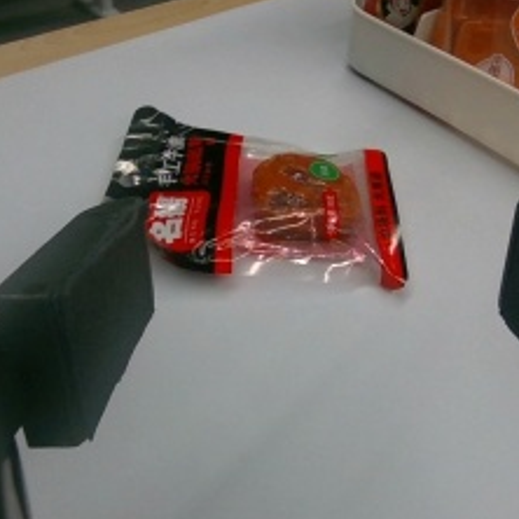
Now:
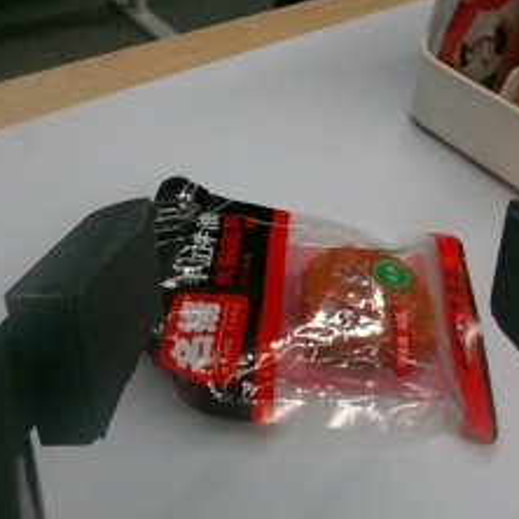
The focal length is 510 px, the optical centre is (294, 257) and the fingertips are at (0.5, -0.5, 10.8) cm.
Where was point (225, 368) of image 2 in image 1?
[193, 239]
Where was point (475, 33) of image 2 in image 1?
out of view
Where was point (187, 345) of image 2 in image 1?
[162, 226]
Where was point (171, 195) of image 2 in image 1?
[143, 122]
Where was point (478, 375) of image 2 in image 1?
[394, 242]
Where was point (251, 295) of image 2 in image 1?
[212, 191]
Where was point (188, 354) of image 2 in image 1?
[163, 231]
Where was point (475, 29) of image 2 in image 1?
out of view
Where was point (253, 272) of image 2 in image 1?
[213, 175]
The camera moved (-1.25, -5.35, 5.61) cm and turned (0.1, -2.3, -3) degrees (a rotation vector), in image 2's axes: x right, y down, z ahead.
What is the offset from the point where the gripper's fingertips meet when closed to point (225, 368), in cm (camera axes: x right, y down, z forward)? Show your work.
In image 1: (193, 239)
Lens distortion: small
With the camera's turn undone = (193, 239) rotated by (-0.1, 2.3, 3) degrees = (215, 235)
Parallax in y = 235 - 368 = -133 px
Pixels from centre = 235 - 257 = -22 px
Depth = (focal length × move down - pixels from centre × move ahead) / parallax = (510 × (-5.35) - (-22) × 5.61) / (-133) = (-2728.5 - (-123.42)) / (-133) = -2605.08 / (-133) = 19.6 cm
Right of the camera = (x - centre x) × depth / focal length = (225 - 294) × 19.6 / 510 = -2.7 cm
Down from the camera = (y - centre y) × depth / focal length = (368 - 257) × 19.6 / 510 = 4.3 cm
Offset = (right, down, depth) - fingertips = (-2.7, 4.3, 19.6) - (0.5, -0.5, 10.8) = (-3.2, 4.8, 8.8) cm
Would the fingertips close on that exact spot? no
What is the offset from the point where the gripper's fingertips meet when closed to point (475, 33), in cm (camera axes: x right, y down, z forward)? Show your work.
In image 1: out of view, so can't triangulate
Estimated depth ≈ 29.1 cm
Right of the camera = (x - centre x) × depth / focal length = (475 - 294) × 29.1 / 510 = 10.3 cm
Down from the camera = (y - centre y) × depth / focal length = (33 - 257) × 29.1 / 510 = -12.8 cm
Offset = (right, down, depth) - fingertips = (10.3, -12.8, 29.1) - (0.5, -0.5, 10.8) = (9.8, -12.3, 18.3) cm
Would the fingertips close on that exact spot? no
